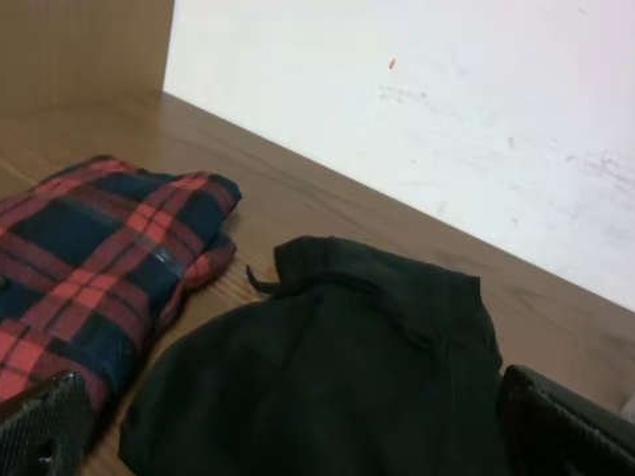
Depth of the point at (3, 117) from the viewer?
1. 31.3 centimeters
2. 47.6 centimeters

2. 47.6 centimeters

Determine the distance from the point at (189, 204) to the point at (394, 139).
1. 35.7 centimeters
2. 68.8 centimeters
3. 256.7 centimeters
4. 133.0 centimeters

1. 35.7 centimeters

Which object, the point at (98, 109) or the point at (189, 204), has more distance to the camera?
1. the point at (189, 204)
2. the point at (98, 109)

2. the point at (98, 109)

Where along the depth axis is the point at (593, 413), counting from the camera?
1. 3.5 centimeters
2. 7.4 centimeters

2. 7.4 centimeters

